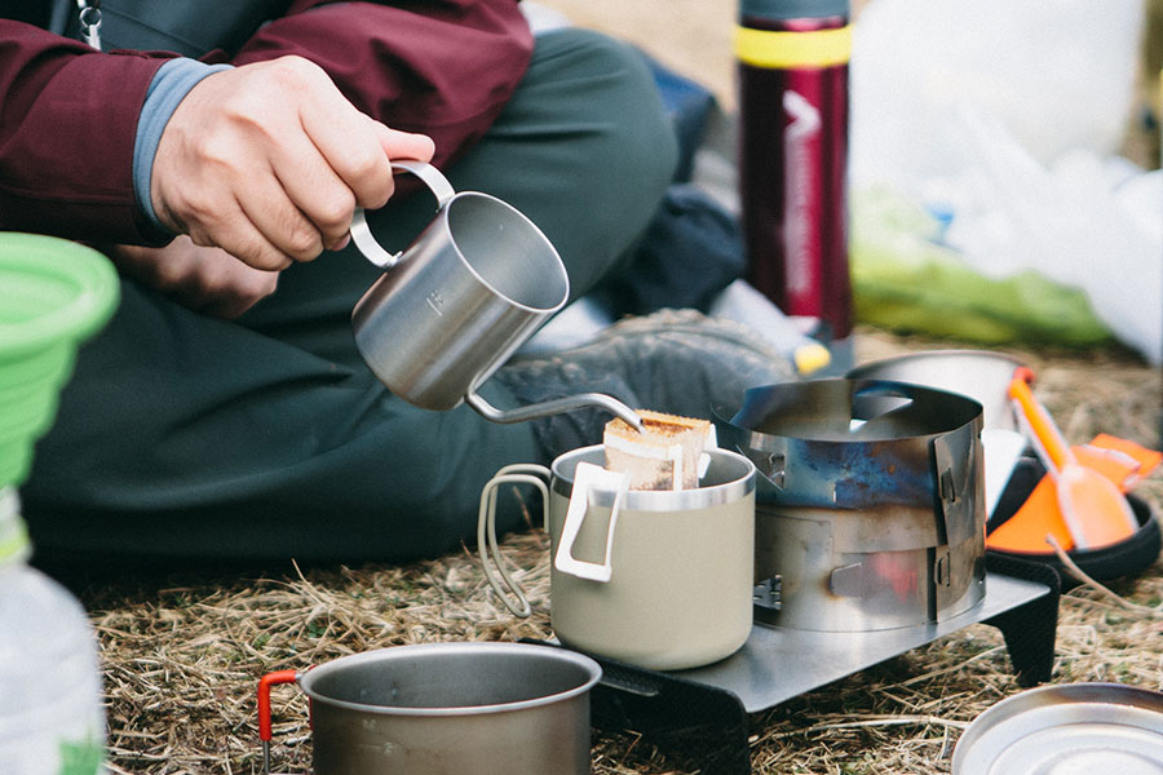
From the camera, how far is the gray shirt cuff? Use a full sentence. The distance from the camera to the gray shirt cuff comes out to 121.4 cm.
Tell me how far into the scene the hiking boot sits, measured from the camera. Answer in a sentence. The image puts the hiking boot at a depth of 158.7 cm.
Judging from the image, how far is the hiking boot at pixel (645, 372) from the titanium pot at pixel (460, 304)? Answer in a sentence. Between the hiking boot at pixel (645, 372) and the titanium pot at pixel (460, 304), the distance is 43.1 cm.
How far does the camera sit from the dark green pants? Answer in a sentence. The dark green pants lie at roughly 142.2 cm from the camera.
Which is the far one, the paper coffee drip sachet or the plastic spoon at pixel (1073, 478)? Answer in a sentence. Of the paper coffee drip sachet and the plastic spoon at pixel (1073, 478), the camera is farther from the plastic spoon.
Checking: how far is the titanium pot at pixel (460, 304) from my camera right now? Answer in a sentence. The camera sees the titanium pot at pixel (460, 304) at a depth of 117.2 cm.
